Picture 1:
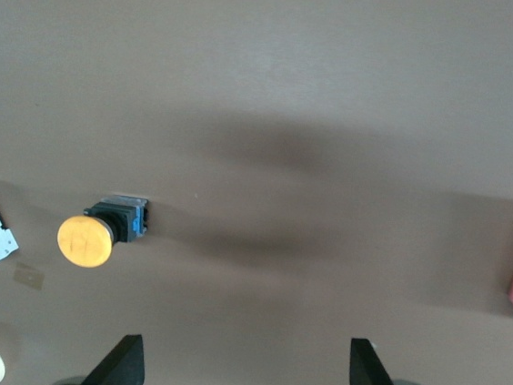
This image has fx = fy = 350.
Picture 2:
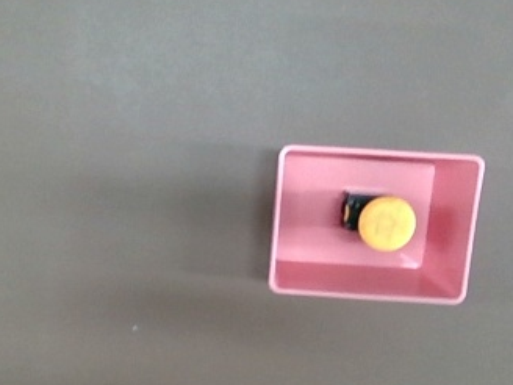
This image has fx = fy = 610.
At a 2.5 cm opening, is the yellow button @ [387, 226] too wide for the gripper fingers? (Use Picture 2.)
yep
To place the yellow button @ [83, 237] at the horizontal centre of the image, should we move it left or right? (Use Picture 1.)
right
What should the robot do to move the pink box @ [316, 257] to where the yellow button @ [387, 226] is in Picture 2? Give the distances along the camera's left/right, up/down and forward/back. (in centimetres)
right by 2.8, up by 2.6 and back by 9.0
